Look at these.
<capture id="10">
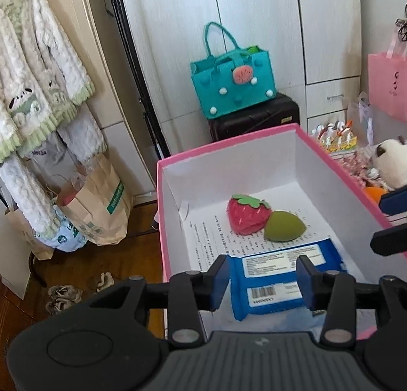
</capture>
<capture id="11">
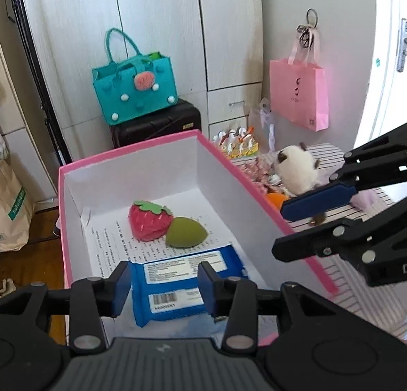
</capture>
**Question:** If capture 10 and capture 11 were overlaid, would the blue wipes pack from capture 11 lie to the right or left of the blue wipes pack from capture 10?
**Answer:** left

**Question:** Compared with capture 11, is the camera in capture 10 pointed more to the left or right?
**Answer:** left

